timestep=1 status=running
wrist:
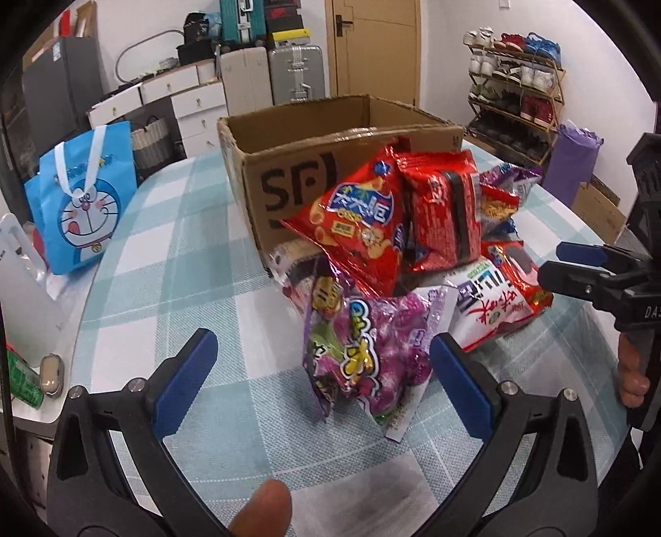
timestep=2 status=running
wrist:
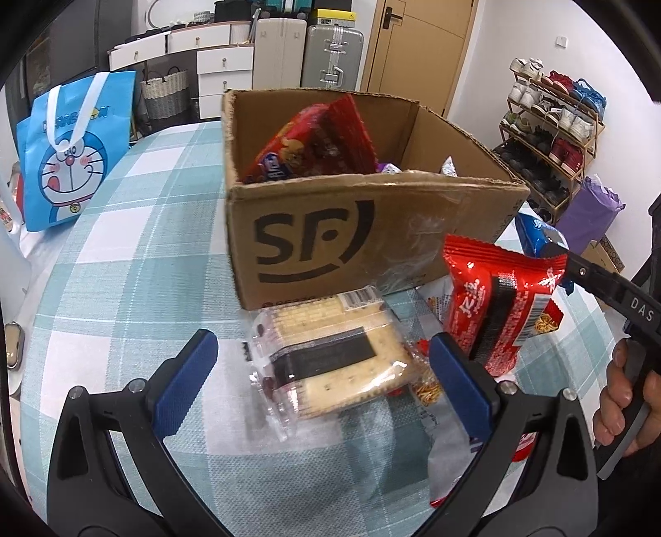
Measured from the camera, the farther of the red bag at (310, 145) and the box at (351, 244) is the box.
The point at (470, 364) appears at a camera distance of 78 mm.
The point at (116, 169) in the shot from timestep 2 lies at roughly 272 mm from the camera.
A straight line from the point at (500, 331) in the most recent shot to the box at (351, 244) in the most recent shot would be 84 mm long.
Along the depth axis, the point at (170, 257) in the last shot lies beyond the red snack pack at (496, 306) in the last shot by 96 mm.
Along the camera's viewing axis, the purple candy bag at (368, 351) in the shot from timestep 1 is 103 mm out.
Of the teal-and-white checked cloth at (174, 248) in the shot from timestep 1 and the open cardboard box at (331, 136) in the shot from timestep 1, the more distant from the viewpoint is the teal-and-white checked cloth.
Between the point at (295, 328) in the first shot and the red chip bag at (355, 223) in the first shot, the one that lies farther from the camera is the point at (295, 328) in the first shot.
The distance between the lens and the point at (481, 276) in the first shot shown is 130 mm.
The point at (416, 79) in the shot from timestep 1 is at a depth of 2155 mm.
